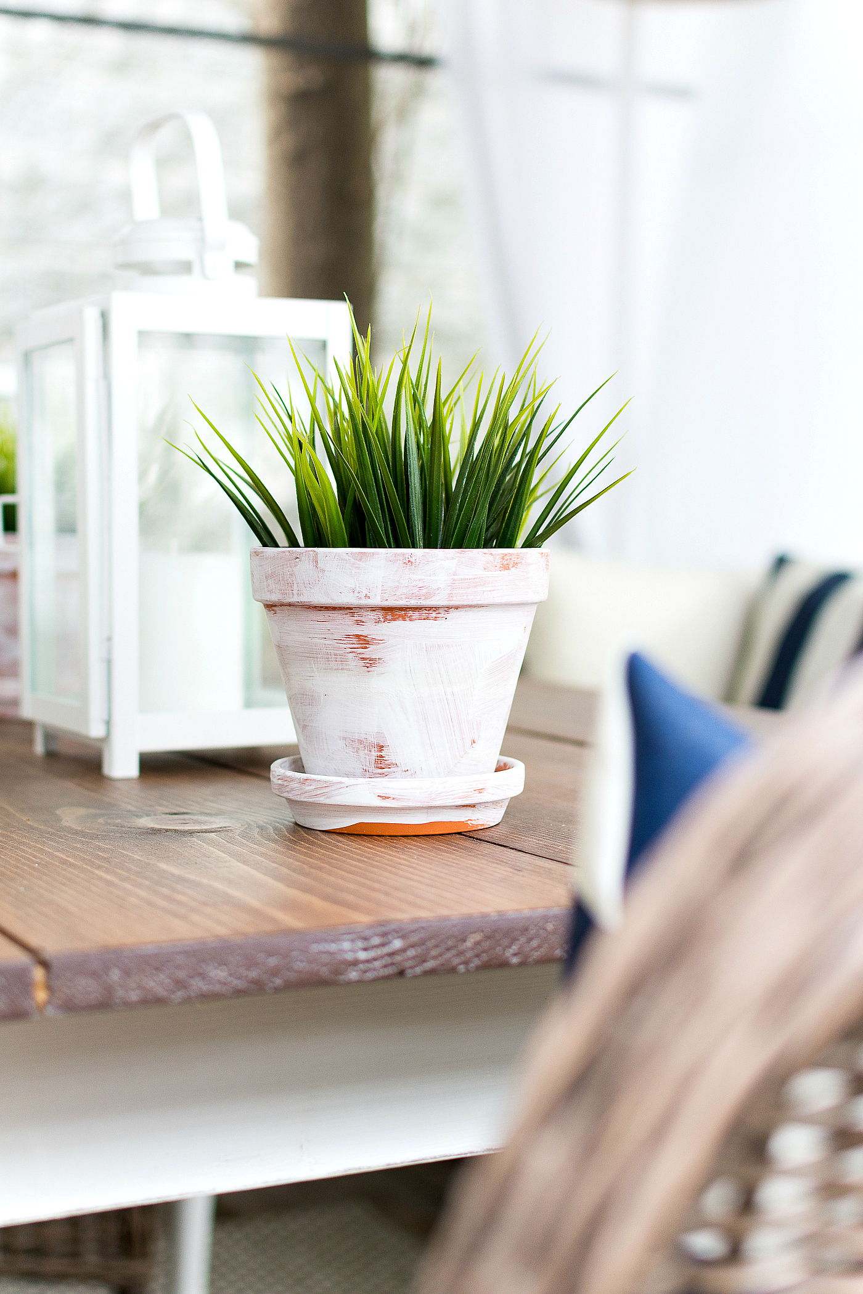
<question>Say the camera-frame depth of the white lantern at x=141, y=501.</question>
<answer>Approximately 1.197 m</answer>
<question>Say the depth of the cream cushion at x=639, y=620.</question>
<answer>Approximately 3.087 m</answer>
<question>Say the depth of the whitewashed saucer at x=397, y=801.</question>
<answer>Approximately 0.990 m</answer>
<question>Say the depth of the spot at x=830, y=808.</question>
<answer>Approximately 0.586 m</answer>
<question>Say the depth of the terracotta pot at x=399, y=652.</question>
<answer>Approximately 0.972 m</answer>
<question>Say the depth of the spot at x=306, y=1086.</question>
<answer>Approximately 0.902 m</answer>
